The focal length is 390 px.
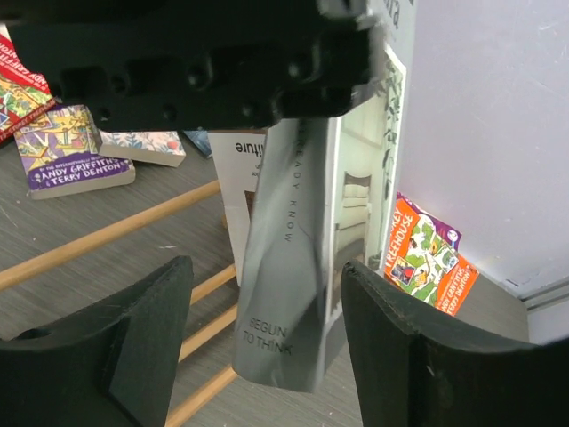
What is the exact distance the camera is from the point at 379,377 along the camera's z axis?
3.87 inches

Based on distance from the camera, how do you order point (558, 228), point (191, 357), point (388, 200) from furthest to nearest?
point (558, 228) → point (191, 357) → point (388, 200)

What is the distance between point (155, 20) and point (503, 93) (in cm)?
64.8

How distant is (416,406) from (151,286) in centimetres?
7.3

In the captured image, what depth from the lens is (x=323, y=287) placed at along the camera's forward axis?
0.149 metres

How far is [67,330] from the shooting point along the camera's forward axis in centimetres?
7.4

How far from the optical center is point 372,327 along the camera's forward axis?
104 millimetres

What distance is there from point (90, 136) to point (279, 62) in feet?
1.788

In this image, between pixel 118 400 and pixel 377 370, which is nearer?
pixel 118 400

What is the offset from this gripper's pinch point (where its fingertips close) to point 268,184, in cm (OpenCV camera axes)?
(0.2, -3.1, 0.0)

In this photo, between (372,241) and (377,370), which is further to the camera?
(372,241)

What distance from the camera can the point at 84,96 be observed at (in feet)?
0.287

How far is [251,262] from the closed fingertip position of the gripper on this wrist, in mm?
8

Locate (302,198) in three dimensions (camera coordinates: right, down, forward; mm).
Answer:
(7, -5, 146)

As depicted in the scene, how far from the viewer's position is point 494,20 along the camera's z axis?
53.3 cm

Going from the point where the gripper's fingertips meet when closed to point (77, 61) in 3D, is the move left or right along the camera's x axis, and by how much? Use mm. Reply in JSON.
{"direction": "left", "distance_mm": 35}

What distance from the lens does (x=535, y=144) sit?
24.58 inches

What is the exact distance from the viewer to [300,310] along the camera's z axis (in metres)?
0.150

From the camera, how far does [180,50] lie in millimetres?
68

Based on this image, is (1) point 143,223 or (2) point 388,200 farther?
(1) point 143,223

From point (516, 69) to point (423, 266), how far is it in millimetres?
331

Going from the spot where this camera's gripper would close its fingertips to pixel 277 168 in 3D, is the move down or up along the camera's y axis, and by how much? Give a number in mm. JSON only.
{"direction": "up", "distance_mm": 37}

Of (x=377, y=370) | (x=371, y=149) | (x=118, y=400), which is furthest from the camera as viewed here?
(x=371, y=149)

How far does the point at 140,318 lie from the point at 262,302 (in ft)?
0.225

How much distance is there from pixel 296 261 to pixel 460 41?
553 mm

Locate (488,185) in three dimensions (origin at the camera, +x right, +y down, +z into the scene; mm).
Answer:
(366, -50, 699)

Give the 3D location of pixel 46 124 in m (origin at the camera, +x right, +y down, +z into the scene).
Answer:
(-0.324, -0.120, 0.511)
